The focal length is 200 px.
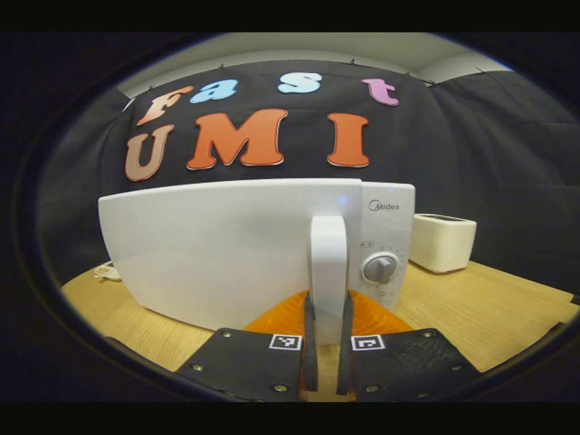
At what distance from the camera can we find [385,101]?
20.23 inches

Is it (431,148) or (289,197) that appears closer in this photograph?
(289,197)

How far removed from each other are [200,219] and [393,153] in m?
0.580

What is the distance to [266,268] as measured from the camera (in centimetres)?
13.6

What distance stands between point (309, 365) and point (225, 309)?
123 mm

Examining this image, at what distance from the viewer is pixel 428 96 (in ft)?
1.483

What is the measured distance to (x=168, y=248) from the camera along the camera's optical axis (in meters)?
0.146

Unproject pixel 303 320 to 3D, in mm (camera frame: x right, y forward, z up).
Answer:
(5, 92, -64)

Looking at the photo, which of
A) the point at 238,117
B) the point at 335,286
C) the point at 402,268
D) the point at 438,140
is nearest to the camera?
the point at 335,286

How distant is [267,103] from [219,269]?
2.563ft

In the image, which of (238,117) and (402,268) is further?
(238,117)

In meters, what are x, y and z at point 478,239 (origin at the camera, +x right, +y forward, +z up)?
(0.582, 0.385, -0.076)

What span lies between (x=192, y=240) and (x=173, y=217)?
2.7cm

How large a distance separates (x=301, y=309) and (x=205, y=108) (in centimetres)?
93.4

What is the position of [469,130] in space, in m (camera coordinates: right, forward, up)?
(0.621, 0.393, 0.378)

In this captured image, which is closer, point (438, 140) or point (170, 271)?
point (170, 271)

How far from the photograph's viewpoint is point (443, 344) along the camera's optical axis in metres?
0.042

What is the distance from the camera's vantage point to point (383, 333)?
70 millimetres

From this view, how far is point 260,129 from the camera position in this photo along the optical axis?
2.190 feet

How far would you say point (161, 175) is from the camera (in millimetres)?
729

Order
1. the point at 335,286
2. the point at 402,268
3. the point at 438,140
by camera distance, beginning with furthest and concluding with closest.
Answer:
1. the point at 438,140
2. the point at 402,268
3. the point at 335,286

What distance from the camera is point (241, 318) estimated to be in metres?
0.154

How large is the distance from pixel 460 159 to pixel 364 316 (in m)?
0.663
